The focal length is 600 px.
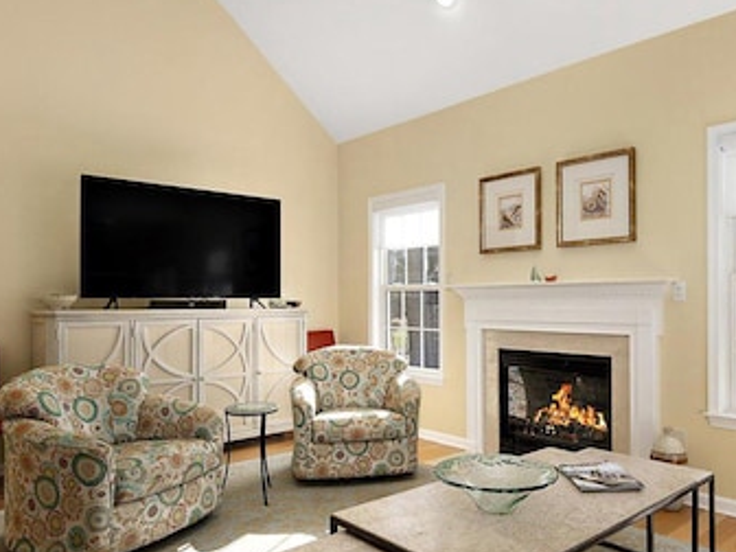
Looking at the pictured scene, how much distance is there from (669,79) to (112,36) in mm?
3968

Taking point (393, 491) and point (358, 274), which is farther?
point (358, 274)

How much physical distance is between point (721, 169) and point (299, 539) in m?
3.00

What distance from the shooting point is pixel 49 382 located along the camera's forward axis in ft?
10.3

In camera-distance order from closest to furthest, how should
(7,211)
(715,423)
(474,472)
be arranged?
(474,472)
(715,423)
(7,211)

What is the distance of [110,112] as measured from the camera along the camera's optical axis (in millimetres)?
4798

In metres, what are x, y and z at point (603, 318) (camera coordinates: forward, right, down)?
(3.53, 1.47, 0.27)

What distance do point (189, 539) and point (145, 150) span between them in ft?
10.1

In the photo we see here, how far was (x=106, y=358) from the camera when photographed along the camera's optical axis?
13.7ft

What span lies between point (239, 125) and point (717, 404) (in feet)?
14.1

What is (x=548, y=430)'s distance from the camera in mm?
3947

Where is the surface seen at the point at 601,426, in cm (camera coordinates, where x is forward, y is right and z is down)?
(363, 151, 97)

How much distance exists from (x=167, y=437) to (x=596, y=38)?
346 centimetres

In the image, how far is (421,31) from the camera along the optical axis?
172 inches

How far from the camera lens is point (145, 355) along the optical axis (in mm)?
4303

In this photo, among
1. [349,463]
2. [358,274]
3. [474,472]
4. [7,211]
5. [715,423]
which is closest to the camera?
[474,472]

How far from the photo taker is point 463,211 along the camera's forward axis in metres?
4.70

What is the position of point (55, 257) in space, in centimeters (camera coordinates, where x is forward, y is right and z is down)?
(459, -218, -12)

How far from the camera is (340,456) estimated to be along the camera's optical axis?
375 centimetres

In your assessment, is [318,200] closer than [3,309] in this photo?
No

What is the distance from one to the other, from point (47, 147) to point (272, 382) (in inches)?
90.8

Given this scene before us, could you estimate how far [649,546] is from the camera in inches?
79.1

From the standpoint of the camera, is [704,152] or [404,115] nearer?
[704,152]
